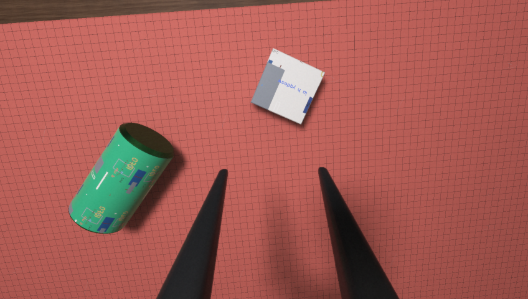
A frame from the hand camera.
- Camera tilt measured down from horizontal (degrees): 77 deg
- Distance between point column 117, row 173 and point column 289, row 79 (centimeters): 21.4 cm
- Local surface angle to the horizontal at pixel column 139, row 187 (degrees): 51 deg
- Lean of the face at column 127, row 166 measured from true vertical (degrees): 83 deg
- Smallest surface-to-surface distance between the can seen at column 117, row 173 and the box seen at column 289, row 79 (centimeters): 11.0 cm
